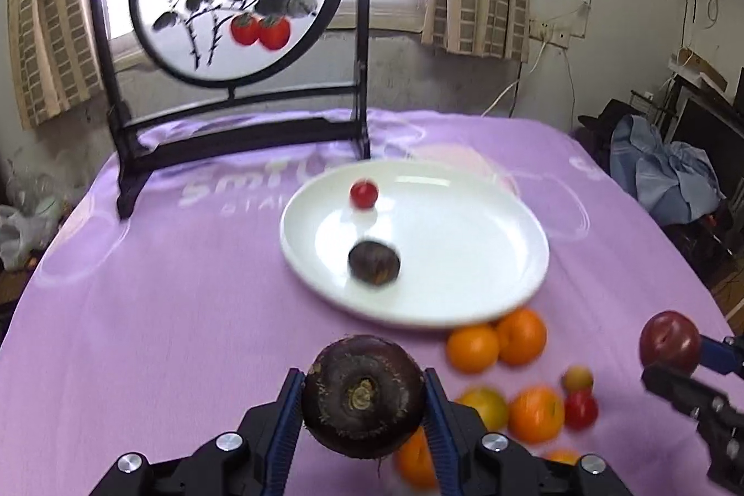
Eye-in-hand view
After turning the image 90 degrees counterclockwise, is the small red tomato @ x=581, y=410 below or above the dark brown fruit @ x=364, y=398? above
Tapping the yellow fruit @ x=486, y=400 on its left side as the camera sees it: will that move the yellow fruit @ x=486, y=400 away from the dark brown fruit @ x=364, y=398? yes
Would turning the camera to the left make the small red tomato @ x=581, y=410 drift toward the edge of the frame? yes
